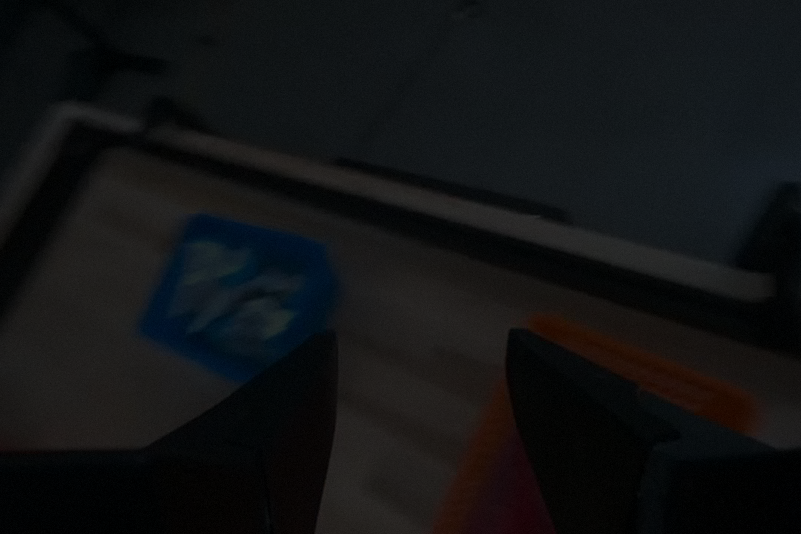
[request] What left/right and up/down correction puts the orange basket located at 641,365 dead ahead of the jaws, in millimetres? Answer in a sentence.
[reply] Pointing the fingers straight at the orange basket located at 641,365 calls for a shift of 124mm to the right and 80mm down.
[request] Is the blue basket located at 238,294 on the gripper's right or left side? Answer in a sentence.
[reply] Measured against the claw, the blue basket located at 238,294 lies left.
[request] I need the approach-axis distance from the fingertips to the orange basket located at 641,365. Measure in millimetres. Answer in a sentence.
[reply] Projected onto the approach axis, the distance from the fingertips to the orange basket located at 641,365 comes to 120mm.
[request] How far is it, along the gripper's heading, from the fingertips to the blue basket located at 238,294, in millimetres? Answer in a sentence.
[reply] The remaining forward travel before the fingers are even with the blue basket located at 238,294 is 254mm.
